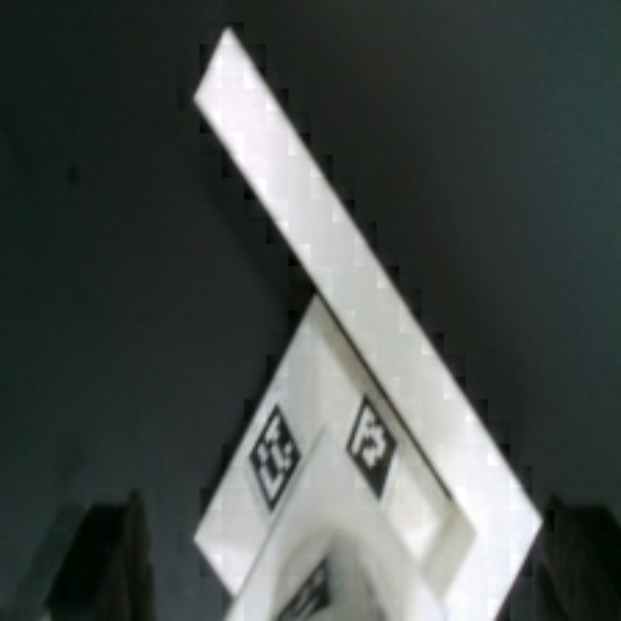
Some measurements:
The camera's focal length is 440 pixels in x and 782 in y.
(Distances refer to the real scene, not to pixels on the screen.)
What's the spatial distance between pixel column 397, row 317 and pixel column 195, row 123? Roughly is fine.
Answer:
10 centimetres
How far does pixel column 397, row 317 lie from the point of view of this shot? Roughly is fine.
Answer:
18 centimetres
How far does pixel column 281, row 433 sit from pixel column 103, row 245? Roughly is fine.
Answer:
10 centimetres
